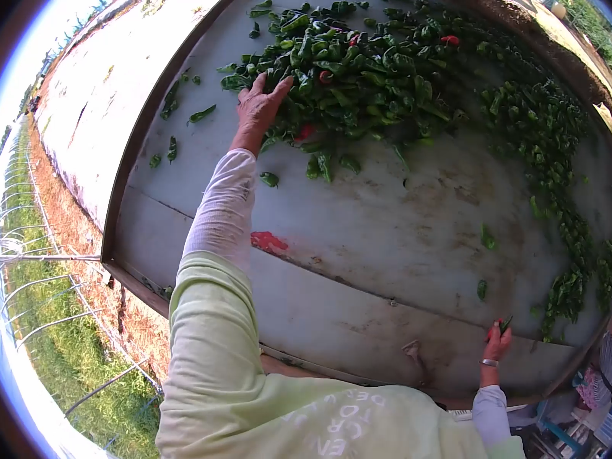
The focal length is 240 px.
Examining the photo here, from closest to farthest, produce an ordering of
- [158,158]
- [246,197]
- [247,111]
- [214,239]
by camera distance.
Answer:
[214,239]
[246,197]
[247,111]
[158,158]

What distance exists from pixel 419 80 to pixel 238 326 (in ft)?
1.549

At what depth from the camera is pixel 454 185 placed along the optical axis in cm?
40.2

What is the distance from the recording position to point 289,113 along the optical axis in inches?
15.10

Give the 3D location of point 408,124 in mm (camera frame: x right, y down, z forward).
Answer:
(193, -204, 388)

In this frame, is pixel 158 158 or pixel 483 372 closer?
pixel 483 372

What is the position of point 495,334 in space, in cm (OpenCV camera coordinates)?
(40.2, 23.0, 34.1)

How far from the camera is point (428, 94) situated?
1.156 ft

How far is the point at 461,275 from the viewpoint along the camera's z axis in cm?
41.0

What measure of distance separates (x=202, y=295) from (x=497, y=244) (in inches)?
22.30

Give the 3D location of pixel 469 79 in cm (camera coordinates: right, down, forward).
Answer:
(38.0, -36.3, 36.9)

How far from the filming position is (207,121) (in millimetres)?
469

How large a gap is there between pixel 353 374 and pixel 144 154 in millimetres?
745

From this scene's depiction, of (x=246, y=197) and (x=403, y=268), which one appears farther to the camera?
(x=403, y=268)

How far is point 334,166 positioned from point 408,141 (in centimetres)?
15.7

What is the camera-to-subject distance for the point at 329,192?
1.429ft

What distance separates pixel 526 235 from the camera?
0.380 meters

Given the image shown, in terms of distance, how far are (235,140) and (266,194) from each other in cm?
13.9

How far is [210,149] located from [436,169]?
48.0 cm

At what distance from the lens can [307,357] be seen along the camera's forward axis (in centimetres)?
43.8

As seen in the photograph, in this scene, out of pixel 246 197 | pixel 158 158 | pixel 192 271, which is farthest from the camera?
pixel 158 158

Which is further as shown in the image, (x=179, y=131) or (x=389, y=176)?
(x=179, y=131)

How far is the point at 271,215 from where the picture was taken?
45.3cm
